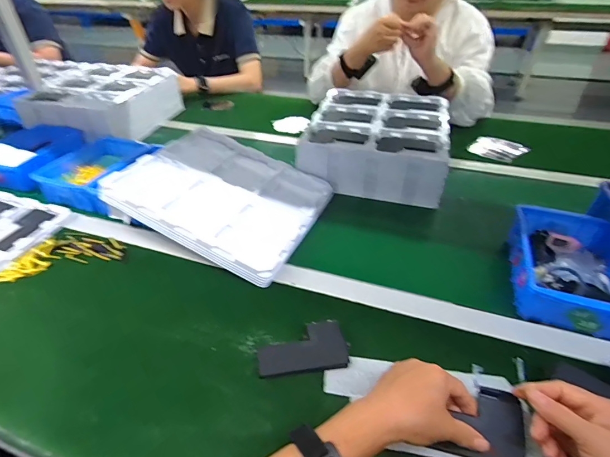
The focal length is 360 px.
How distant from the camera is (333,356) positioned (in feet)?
1.449

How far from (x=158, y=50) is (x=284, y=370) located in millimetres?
1378

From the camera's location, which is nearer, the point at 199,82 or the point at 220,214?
the point at 220,214

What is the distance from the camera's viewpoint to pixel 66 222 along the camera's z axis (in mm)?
636

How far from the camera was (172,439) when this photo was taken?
362mm

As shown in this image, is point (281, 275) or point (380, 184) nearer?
point (281, 275)

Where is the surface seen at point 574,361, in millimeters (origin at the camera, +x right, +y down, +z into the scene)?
(333, 165, 465)

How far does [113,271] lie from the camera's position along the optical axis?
1.791ft

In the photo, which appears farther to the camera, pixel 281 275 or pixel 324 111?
pixel 324 111

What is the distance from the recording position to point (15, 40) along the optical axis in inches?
38.72

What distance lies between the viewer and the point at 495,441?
0.370m

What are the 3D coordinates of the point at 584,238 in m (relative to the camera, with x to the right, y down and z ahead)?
(0.461, 0.017, 0.622)

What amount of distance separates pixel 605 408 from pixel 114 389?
49.6 cm

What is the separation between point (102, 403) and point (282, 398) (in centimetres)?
19.9

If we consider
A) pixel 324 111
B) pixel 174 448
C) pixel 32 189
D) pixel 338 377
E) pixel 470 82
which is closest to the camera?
pixel 174 448

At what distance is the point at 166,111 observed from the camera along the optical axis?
103.3cm

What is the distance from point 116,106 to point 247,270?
603 millimetres

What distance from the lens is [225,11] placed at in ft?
3.975

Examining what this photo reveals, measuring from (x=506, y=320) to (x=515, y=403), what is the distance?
5.42 inches

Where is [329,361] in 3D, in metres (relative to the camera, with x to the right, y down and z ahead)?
(0.028, 0.162, 0.437)

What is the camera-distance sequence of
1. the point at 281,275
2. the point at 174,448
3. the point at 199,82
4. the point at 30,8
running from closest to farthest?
the point at 174,448, the point at 281,275, the point at 199,82, the point at 30,8

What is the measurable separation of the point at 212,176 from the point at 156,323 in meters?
0.280

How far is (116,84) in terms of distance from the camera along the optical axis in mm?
963
